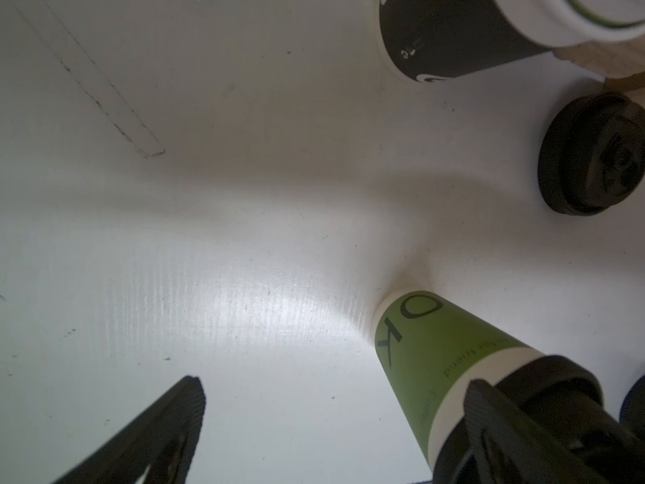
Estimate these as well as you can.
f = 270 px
Which would the camera see as farther away: the surface at (x=304, y=97) or the surface at (x=606, y=360)?
Answer:
My answer is the surface at (x=606, y=360).
How far into the scene is the surface at (x=485, y=55), counting from the camera in mm? A rough figure will do.
Answer:
It's 109 mm away.
Say which is nearer to the lens: the surface at (x=427, y=36) or the surface at (x=304, y=74).
Answer:
The surface at (x=427, y=36) is nearer the lens.
I want to know how far the surface at (x=590, y=307) is from the camera. Use mm. A rough figure will do.
Answer:
Roughly 264 mm.
Find the real distance, not the image one, between the surface at (x=624, y=32) and the surface at (x=427, y=36). Use mm. A rough figure will do.
Answer:
Roughly 68 mm.
What is the distance between the camera and the surface at (x=624, y=32) in mm? A rough figure will do.
Answer:
Looks like 74 mm.
